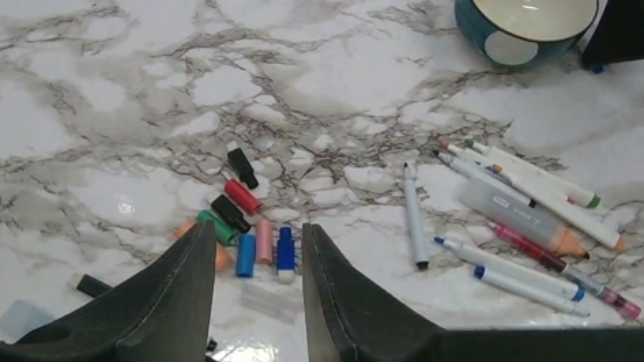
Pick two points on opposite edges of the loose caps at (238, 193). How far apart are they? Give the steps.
Physical span ≈ 3.4 cm
Endpoints: (227, 180), (256, 213)
Apparent span = √((256 − 227)² + (213 − 180)²) = 44 px
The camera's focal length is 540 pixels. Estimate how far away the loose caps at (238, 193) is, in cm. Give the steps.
Depth = focal length × physical span / apparent span = 540 × 3.4 / 44 = 41.7 cm
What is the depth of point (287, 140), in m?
0.44
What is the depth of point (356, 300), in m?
0.09
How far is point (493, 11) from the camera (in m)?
0.50
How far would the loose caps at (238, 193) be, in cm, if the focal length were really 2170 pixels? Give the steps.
Depth = focal length × physical span / apparent span = 2170 × 3.4 / 44 = 167.7 cm
